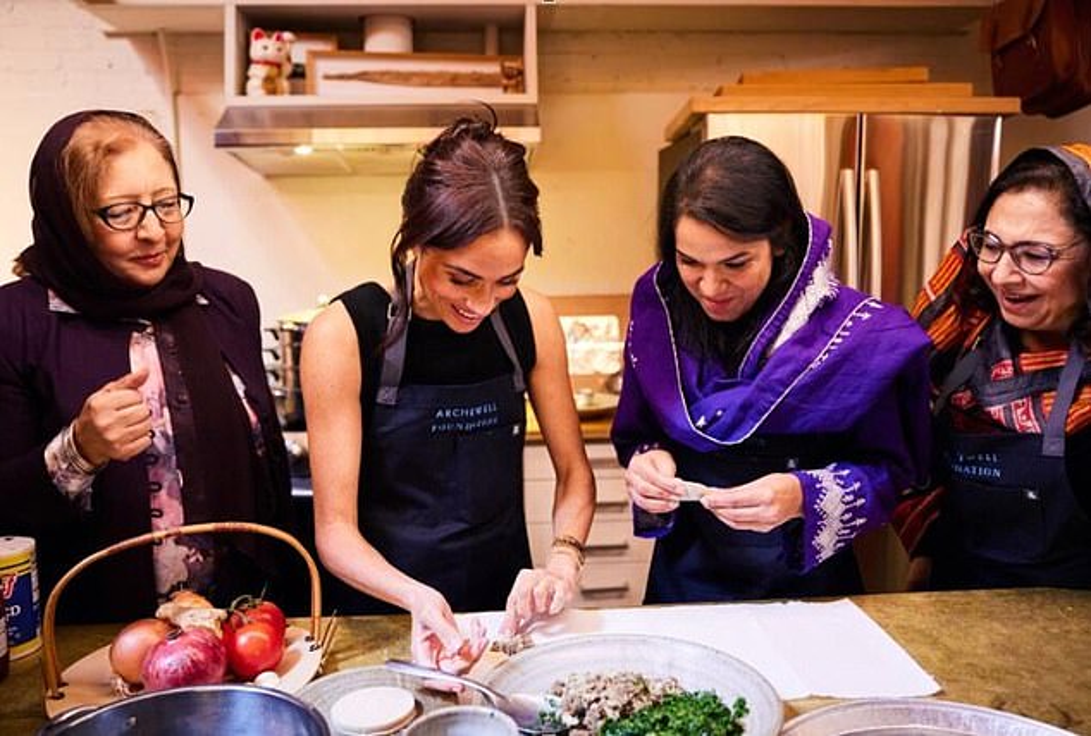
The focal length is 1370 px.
Question: dist the eyeglasses at x=1017, y=251 to the wicker basket at x=152, y=539 (centimetres)? Number only.
Answer: 109

Question: The tomato at x=252, y=644 closer than the eyeglasses at x=1017, y=251? Reply YES or NO.
Answer: YES

Question: Using depth, how far is the tomato at x=252, y=644 from the red onion at x=184, y=661 (centimetres)? Number only.
Answer: 8

Question: So is the stainless steel pot at x=288, y=374 further from the camera than 200 centimetres, would you say? Reply YES or NO.
Answer: YES

Question: what is distance of the wicker basket at x=152, y=539 to the camera
Answer in centimetres. Number only.
Answer: 145

